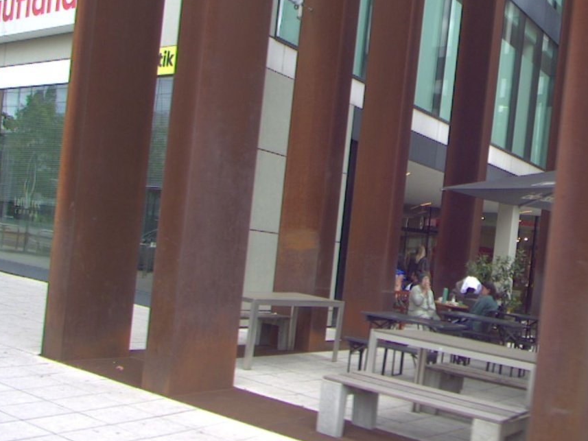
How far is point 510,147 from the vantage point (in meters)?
17.9

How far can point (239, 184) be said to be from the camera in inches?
253

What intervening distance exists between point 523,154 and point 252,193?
17.6 metres

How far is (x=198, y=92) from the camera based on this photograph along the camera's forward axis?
607cm

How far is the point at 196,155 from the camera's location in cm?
604

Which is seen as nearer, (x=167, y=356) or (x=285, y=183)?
(x=167, y=356)

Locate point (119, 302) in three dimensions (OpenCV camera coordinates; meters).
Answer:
(-1.78, 0.83, 7.46)

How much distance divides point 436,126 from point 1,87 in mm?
9648

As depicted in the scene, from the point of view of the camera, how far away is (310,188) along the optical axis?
369 inches

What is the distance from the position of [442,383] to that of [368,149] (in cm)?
527

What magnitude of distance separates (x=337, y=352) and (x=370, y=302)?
6.56 ft

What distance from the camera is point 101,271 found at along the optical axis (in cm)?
730

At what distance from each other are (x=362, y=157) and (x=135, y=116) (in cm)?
425

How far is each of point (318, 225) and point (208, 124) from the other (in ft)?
11.0

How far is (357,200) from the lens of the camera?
10.8 m

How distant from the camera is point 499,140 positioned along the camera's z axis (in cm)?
1773

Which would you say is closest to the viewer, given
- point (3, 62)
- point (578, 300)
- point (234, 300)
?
point (578, 300)

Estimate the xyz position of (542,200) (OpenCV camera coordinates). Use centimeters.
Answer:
(352, -29, 925)

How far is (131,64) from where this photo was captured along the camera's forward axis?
748 cm

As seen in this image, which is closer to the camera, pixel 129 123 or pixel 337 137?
pixel 129 123

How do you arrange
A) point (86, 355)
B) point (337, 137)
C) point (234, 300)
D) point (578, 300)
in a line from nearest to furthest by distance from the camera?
point (578, 300)
point (234, 300)
point (86, 355)
point (337, 137)

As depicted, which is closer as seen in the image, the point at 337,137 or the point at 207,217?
the point at 207,217

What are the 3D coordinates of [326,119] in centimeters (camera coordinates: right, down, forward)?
(47, -130, 928)
